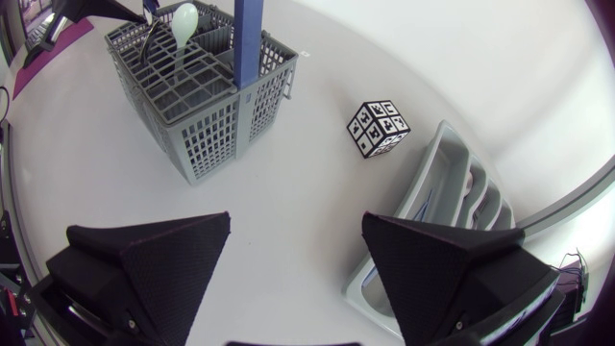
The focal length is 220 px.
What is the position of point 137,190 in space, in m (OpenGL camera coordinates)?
(-0.190, -0.034, -0.206)

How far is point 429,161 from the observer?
279 mm

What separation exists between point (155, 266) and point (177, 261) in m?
0.012

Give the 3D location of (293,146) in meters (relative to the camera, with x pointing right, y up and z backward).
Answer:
(-0.007, 0.021, -0.294)

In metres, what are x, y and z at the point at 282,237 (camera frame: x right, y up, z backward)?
(-0.017, -0.084, -0.231)

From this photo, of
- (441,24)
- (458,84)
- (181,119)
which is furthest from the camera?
(458,84)

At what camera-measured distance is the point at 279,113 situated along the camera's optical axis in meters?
0.315

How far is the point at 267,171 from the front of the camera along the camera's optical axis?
0.871 ft

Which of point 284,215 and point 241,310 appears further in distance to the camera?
point 284,215

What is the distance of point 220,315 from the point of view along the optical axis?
171 millimetres

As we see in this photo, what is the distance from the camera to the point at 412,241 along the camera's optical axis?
0.223ft

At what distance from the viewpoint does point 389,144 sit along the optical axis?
0.305m

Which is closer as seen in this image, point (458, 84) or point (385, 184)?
point (385, 184)

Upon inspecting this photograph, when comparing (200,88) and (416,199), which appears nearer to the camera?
(200,88)

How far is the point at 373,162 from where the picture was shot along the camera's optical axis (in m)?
0.319

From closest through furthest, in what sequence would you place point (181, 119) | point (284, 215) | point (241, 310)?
1. point (181, 119)
2. point (241, 310)
3. point (284, 215)

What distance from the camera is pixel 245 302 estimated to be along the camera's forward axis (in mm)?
186

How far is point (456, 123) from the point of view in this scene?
482 millimetres

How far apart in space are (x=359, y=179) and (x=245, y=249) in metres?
0.178

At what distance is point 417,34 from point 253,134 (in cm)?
54.7

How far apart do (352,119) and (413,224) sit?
0.863 feet

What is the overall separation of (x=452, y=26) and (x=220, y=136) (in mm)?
619

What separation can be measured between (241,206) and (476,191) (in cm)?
41.3
